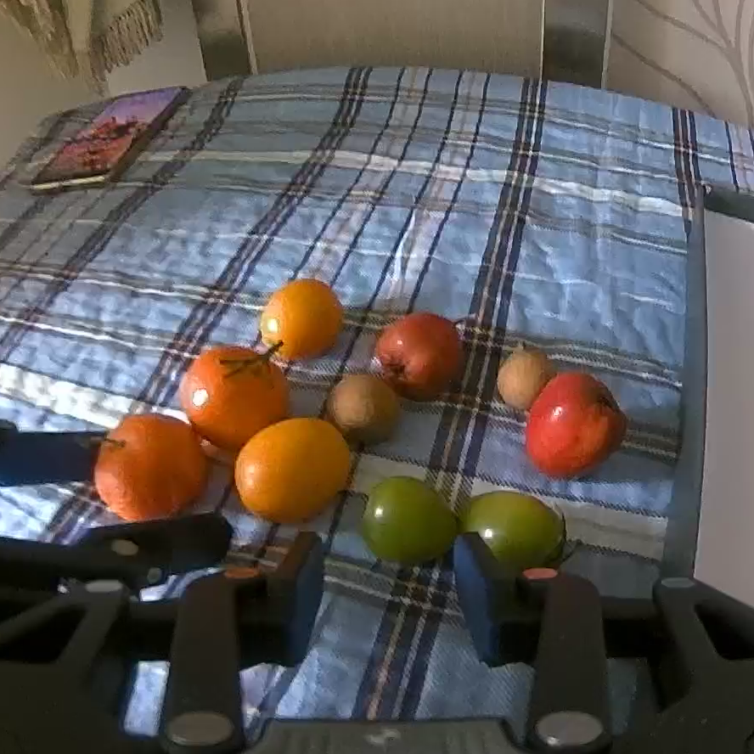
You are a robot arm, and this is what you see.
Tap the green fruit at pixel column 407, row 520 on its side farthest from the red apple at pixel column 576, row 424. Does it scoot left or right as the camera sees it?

right

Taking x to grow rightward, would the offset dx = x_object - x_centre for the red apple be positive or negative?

positive

